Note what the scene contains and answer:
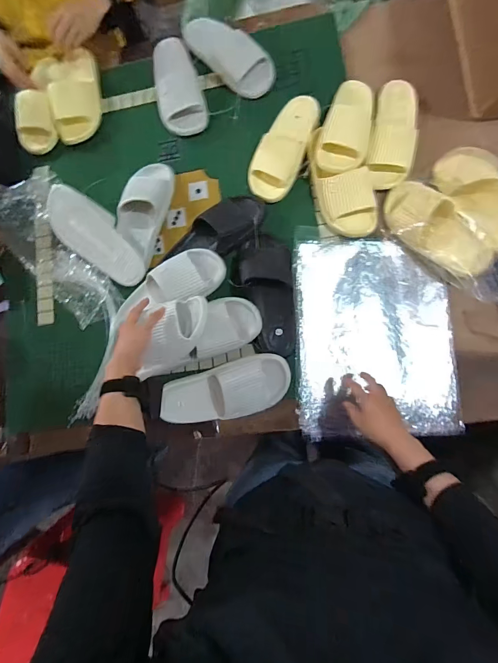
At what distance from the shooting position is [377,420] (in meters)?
0.527

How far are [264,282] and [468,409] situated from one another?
0.501m

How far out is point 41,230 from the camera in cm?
76.4

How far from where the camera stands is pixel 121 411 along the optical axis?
47.0cm

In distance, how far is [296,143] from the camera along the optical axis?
69.1cm

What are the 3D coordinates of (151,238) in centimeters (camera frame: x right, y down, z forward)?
(-21.1, -20.2, 72.5)

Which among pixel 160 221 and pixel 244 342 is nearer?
pixel 244 342

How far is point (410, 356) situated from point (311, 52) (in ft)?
2.259

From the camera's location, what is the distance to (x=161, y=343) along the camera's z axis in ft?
1.870

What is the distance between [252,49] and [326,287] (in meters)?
0.555

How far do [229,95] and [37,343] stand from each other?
0.708m

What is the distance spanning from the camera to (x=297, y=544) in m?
0.319

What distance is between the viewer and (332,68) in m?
0.732

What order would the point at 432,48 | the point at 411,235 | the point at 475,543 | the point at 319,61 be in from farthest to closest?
the point at 432,48 → the point at 319,61 → the point at 411,235 → the point at 475,543

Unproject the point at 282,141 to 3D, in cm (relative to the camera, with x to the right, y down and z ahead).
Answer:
(6.9, -39.7, 69.5)

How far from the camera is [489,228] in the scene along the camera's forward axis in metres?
0.614

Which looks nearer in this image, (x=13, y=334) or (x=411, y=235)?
(x=411, y=235)

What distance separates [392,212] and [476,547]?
1.894 feet

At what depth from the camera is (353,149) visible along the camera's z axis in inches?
26.42

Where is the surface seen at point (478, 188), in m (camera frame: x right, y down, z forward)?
(0.412, -0.256, 0.599)

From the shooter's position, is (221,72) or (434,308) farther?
(221,72)

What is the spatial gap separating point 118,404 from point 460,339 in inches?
26.02

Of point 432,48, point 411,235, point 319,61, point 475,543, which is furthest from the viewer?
point 432,48
